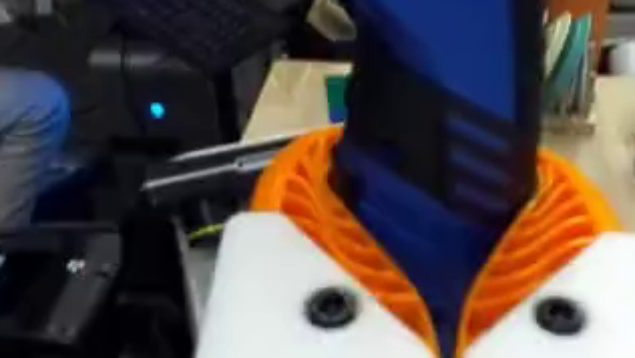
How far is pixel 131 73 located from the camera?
1.653 metres

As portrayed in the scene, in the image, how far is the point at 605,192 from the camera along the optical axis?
700mm

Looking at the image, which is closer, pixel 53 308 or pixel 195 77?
pixel 53 308

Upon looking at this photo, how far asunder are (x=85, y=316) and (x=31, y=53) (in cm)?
279.3

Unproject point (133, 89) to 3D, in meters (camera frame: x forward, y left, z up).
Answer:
(1.680, 0.396, 0.199)

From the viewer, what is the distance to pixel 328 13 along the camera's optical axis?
1158 millimetres

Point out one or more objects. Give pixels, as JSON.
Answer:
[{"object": "blue screwdriver", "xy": [429, 109]}]

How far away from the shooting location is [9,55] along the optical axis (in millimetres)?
2919

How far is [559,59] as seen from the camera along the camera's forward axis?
0.746m

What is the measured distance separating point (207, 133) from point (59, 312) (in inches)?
55.76

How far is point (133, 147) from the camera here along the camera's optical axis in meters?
1.854

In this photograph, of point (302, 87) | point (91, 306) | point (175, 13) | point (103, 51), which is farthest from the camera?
point (103, 51)

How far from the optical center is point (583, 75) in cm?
76.3

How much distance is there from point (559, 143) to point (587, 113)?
5.5cm

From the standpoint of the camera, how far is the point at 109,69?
167.3 cm

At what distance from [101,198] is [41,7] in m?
1.605

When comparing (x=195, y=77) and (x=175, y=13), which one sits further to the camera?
(x=195, y=77)

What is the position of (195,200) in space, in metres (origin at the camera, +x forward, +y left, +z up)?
(0.269, 0.042, -0.007)
